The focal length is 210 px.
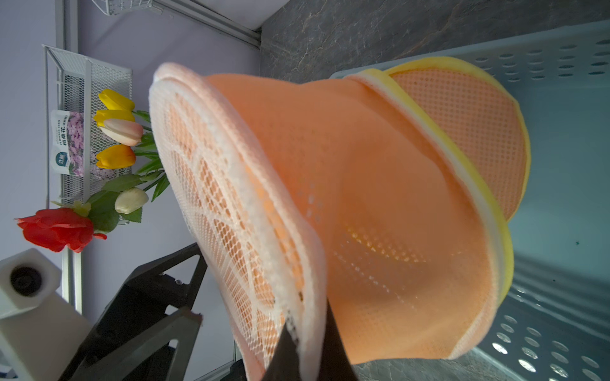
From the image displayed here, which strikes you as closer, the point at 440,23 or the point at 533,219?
the point at 533,219

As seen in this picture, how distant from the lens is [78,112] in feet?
1.297

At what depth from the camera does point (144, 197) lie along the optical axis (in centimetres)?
36.4

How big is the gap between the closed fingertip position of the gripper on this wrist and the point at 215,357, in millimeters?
852

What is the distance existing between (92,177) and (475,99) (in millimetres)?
510

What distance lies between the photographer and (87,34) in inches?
17.46

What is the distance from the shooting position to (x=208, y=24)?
0.572 metres

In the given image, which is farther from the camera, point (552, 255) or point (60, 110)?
point (60, 110)

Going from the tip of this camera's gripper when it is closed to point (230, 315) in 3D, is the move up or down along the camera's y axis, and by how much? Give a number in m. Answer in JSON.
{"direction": "down", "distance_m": 0.045}

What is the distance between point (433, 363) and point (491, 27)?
35.6 centimetres

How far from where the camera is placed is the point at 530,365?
0.155m

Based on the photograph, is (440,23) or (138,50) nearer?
(440,23)

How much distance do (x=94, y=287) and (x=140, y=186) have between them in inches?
12.48

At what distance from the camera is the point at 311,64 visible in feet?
1.399

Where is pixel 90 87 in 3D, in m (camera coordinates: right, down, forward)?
(-0.347, -0.145, 0.342)

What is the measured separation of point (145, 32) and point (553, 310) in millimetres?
799

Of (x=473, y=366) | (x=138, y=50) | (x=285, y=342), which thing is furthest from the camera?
(x=138, y=50)

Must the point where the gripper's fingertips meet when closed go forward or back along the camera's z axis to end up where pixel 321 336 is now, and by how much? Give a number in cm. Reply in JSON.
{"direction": "back", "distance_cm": 3.5}

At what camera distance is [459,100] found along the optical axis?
0.131m

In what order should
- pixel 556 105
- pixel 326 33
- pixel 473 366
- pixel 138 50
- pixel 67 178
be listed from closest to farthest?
1. pixel 556 105
2. pixel 473 366
3. pixel 326 33
4. pixel 67 178
5. pixel 138 50

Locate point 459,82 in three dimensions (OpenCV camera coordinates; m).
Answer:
(0.093, -0.058, 0.131)

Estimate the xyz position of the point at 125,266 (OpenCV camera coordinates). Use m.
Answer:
(-0.441, 0.186, 0.520)

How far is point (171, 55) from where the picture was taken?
536 millimetres

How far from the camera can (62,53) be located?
33.2 cm

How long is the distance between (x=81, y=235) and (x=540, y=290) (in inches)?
22.17

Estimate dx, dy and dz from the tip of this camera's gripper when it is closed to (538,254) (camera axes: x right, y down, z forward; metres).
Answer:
(0.208, 0.008, 0.097)

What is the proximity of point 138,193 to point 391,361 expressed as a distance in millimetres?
461
